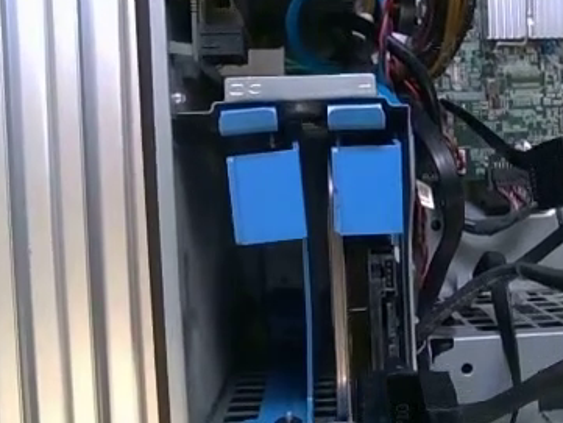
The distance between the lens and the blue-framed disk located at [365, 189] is 18 cm.
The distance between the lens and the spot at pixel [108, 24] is 34 cm.
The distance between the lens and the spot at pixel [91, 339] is 34 cm.
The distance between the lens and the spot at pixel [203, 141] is 20 cm.
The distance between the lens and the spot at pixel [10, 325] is 34 cm.
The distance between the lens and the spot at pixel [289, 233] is 18 cm.
